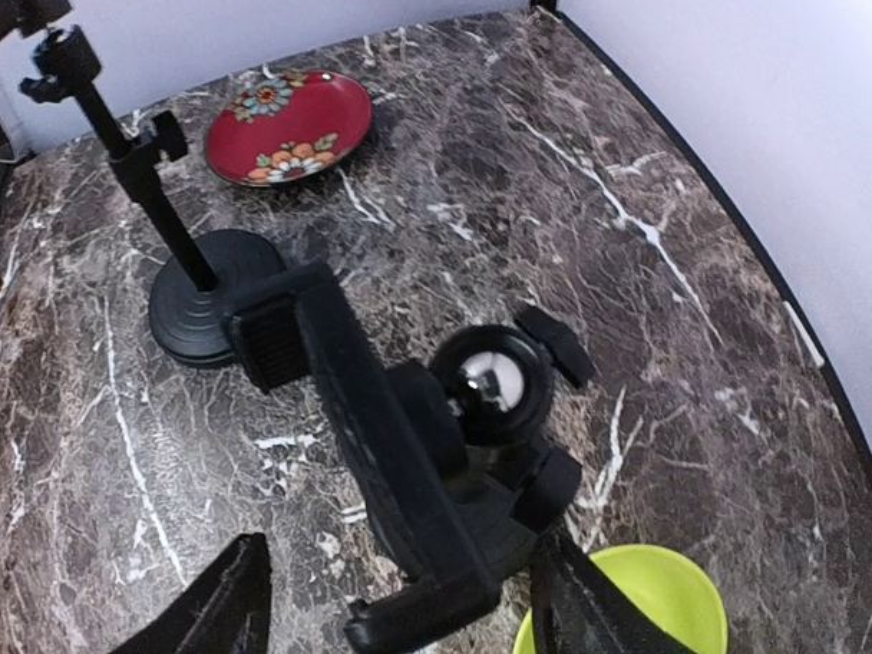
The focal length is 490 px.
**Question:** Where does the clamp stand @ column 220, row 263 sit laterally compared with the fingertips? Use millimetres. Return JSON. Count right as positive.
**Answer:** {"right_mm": -132}

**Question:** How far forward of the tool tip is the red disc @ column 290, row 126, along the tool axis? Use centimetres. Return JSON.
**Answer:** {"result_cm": 39}

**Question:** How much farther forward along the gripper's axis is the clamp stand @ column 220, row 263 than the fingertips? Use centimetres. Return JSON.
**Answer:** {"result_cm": 26}

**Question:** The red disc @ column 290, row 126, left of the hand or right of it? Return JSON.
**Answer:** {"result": "left"}

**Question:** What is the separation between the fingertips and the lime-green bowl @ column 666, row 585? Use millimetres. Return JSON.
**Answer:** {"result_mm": 201}

